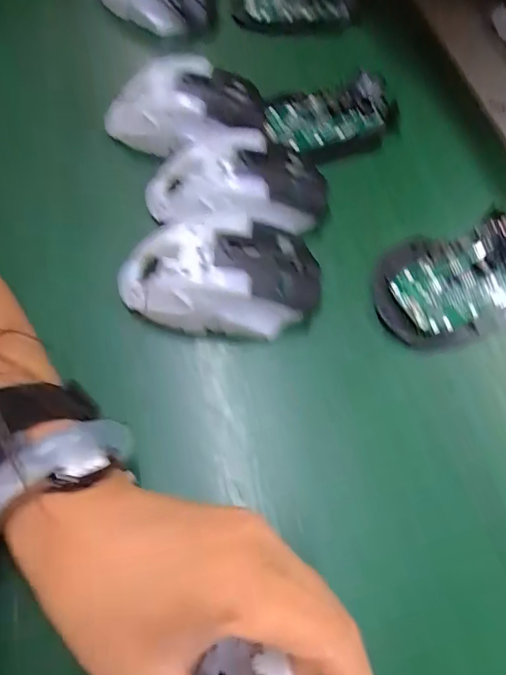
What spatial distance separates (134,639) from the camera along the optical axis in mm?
151

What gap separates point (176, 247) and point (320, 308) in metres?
0.088

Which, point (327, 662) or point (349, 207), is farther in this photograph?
point (349, 207)

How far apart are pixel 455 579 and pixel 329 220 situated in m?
0.225

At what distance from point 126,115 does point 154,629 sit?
305 millimetres

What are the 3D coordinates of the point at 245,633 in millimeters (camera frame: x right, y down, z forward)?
(-2, 91, 147)

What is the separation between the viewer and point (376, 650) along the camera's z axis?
25.9 cm

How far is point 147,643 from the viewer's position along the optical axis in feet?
0.495

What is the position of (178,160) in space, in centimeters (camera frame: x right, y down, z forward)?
(-4.8, -11.3, 30.3)

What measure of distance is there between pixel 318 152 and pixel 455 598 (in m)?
0.281

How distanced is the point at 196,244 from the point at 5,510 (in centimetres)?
15.3

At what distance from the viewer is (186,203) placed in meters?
0.287

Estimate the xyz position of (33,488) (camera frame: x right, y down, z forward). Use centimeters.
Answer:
(-8.2, 5.6, 17.7)

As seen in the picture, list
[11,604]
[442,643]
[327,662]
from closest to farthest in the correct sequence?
1. [327,662]
2. [11,604]
3. [442,643]

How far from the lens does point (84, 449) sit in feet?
0.619

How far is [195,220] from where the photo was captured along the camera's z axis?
27.1cm

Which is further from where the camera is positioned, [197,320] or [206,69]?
[206,69]

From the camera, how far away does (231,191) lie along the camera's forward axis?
27.7 centimetres

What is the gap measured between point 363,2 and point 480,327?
350 millimetres

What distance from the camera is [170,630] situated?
0.488ft

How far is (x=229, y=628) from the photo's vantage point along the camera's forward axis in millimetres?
147

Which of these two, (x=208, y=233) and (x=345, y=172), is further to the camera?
(x=345, y=172)

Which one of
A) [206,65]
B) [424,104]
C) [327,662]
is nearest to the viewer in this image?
[327,662]
